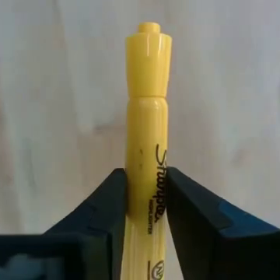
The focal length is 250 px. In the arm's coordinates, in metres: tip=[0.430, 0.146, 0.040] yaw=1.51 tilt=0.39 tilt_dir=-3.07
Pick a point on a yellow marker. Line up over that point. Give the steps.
Yellow marker: pixel (145, 117)
Going straight down, the gripper lands at: (149, 181)
Error right in the image ≈ -0.003 m
Error up in the image ≈ 0.025 m
Image right, in the arm's axes = (cos(yaw), sin(yaw)) = (cos(1.51), sin(1.51)) = (0.061, 0.998)
Image up, in the arm's axes = (-sin(yaw), cos(yaw)) = (-0.998, 0.061)
Move = error right × image right + error up × image up = -0.003 × (0.061, 0.998) + 0.025 × (-0.998, 0.061) = (-0.025, -0.001) m
Target = tip + move = (0.430, 0.146) + (-0.025, -0.001) = (0.405, 0.145) m
Length of the move = √((-0.025)² + (-0.001)²) = 0.025 m
Lined up already (within 0.02 m)? 0.025 ≥ 0.02, so no
